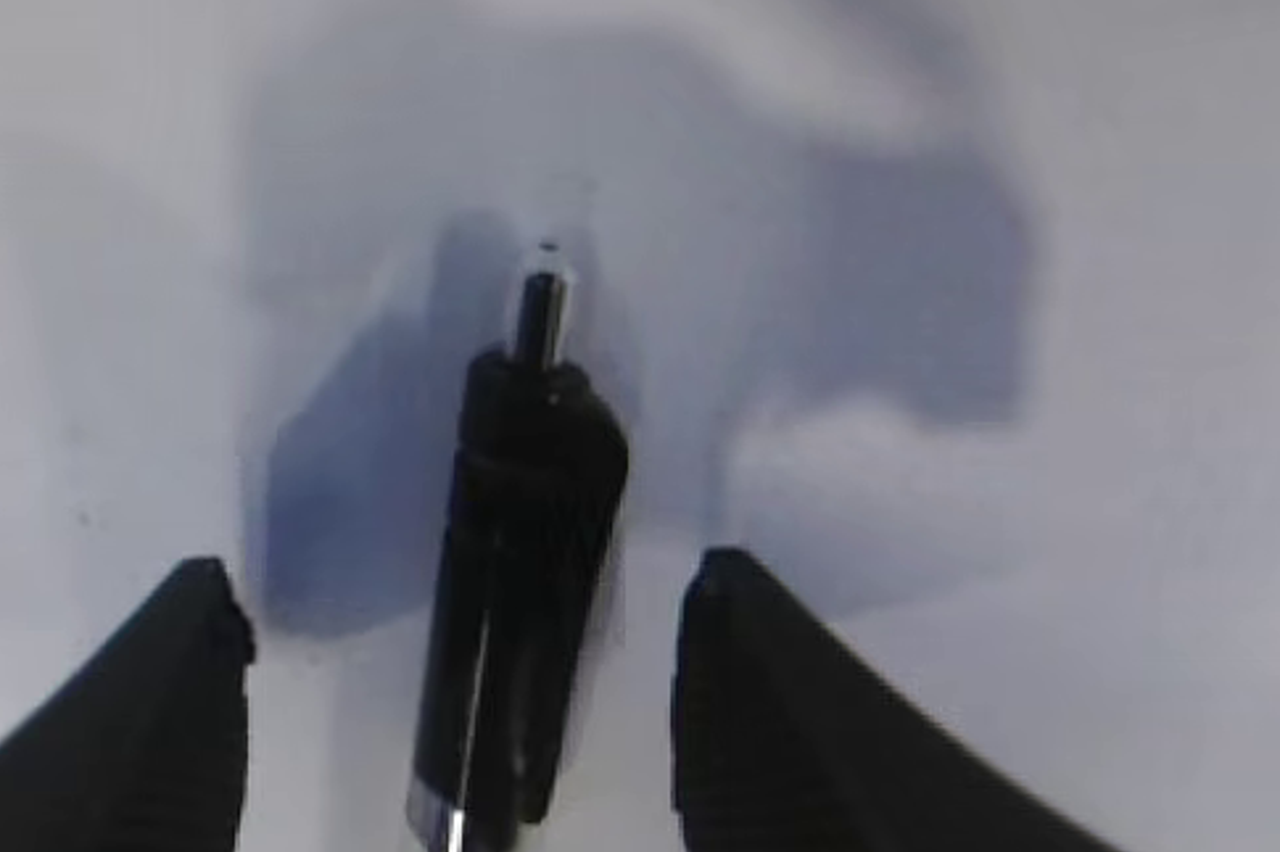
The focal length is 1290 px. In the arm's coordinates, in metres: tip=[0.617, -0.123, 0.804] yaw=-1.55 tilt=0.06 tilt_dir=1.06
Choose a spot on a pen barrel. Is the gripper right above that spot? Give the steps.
Pen barrel: at (510, 610)
Going straight down, the gripper lands at: (449, 591)
Gap right in the picture ≈ 0.006 m
Gap up in the picture ≈ -0.002 m
Picture right, in the arm's axes = (cos(yaw), sin(yaw)) = (cos(-1.55), sin(-1.55)) = (0.021, -1.000)
Picture up, in the arm's axes = (-sin(yaw), cos(yaw)) = (1.000, 0.021)
Move = gap right × picture right + gap up × picture up = 0.006 × (0.021, -1.000) + (-0.002) × (1.000, 0.021) = (-0.002, -0.006) m
Target = tip + move = (0.617, -0.123) + (-0.002, -0.006) = (0.615, -0.129) m
Length of the move = √((-0.002)² + (-0.006)²) = 0.006 m
Lined up (within 0.02 m)? 0.006 < 0.02, so yes
